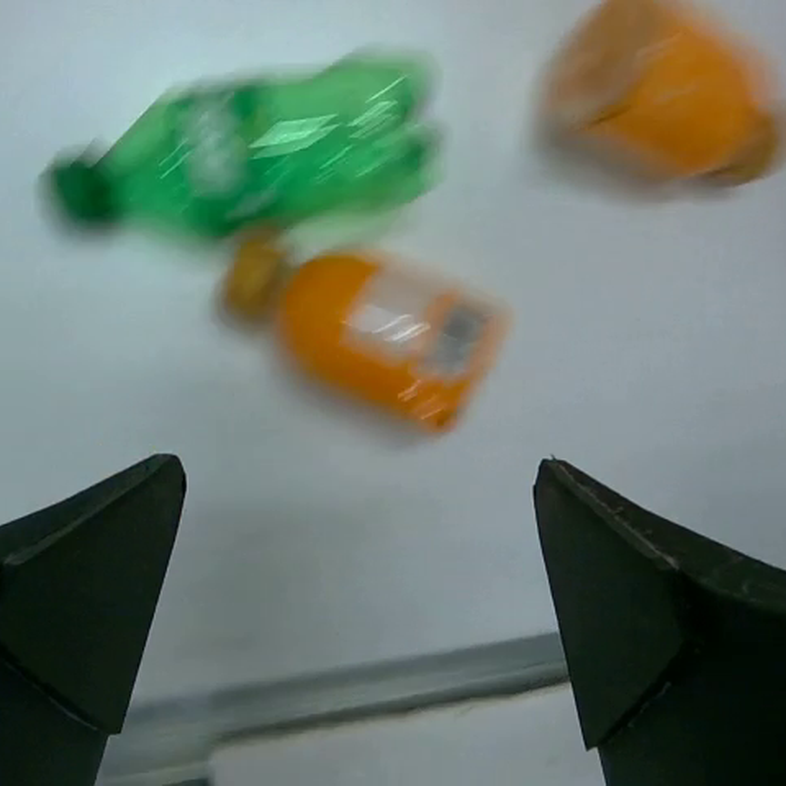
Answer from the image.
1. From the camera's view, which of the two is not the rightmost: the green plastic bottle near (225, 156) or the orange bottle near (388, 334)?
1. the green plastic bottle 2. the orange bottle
1
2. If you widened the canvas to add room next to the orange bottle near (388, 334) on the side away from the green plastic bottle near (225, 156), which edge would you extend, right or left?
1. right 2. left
1
